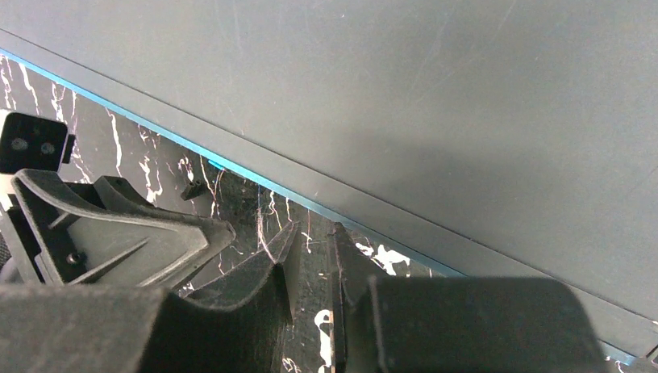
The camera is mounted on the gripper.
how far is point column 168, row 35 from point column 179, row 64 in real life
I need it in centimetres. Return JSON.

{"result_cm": 1.7}

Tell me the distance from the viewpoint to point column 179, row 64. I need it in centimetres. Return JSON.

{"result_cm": 19.0}

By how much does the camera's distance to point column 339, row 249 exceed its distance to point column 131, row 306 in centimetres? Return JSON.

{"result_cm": 7.5}

